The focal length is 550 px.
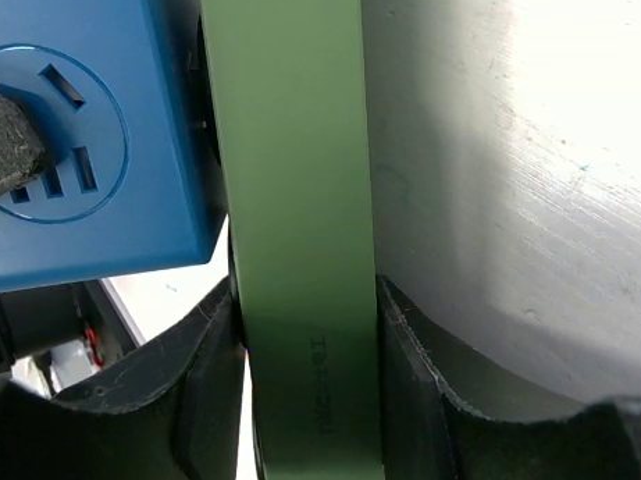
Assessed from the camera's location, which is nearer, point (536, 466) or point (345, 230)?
point (536, 466)

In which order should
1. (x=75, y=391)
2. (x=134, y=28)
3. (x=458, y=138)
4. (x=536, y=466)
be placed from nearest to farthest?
(x=536, y=466) < (x=75, y=391) < (x=134, y=28) < (x=458, y=138)

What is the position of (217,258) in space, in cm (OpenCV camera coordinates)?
(-4.3, 0.7, 22.8)

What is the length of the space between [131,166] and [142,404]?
52 millimetres

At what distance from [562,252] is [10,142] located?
10.0 centimetres

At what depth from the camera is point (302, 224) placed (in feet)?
0.352

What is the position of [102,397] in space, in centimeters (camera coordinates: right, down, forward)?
(-2.8, 2.0, 7.0)

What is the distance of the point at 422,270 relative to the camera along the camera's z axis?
13.5 cm

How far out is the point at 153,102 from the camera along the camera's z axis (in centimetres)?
9.8

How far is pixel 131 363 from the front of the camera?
8.8 centimetres

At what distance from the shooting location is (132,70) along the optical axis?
96 millimetres

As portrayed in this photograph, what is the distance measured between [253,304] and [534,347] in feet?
0.195

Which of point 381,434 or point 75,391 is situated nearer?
point 75,391

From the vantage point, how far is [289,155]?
0.337 feet

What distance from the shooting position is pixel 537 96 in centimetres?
9.9

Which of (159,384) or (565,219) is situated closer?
(159,384)

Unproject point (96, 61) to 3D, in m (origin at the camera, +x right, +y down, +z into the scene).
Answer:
(-0.040, -0.032, 0.095)

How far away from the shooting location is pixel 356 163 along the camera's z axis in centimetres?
10.4

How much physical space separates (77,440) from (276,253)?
0.065 meters

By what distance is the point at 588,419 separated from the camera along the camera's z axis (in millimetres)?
38

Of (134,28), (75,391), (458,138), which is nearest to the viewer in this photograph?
(75,391)

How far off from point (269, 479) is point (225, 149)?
0.075 m

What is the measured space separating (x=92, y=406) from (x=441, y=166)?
86mm
